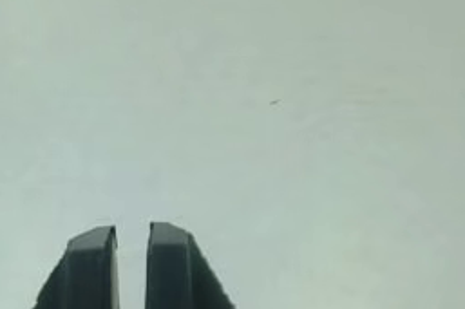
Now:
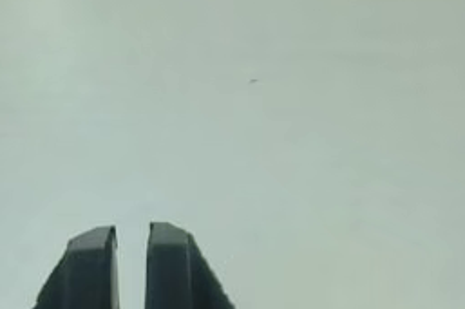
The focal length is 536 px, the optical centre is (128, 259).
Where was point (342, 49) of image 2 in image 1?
[351, 77]
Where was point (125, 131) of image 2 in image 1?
[150, 137]
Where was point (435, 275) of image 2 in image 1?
[431, 302]
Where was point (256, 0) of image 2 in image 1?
[269, 15]
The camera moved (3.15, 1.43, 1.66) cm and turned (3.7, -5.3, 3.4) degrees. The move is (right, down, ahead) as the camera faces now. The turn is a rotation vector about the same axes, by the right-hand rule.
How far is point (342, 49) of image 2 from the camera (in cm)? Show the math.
Same point in image 1: (351, 77)
Lens distortion: small
Without the rotation = (351, 77) rotated by (-3.7, 5.3, -3.4) degrees = (396, 93)
Shift in x = 396 - 342 = 54 px
Pixels from centre = 396 - 128 = 268 px
Depth = (focal length · move right - pixels from centre · move ahead) / shift = (536 · 3.15 - 268 · 1.66) / 54 = (1688.4 - 444.88) / 54 = 1243.52 / 54 = 23.0 cm
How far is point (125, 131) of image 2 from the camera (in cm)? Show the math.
Same point in image 1: (150, 137)
Lens distortion: small
Without the rotation = (150, 137) rotated by (-3.7, 5.3, -3.4) degrees = (193, 170)
Shift in x = 193 - 125 = 68 px
Pixels from centre = 193 - 128 = 65 px
Depth = (focal length · move right - pixels from centre · move ahead) / shift = (536 · 3.15 - 65 · 1.66) / 68 = (1688.4 - 107.9) / 68 = 1580.5 / 68 = 23.2 cm
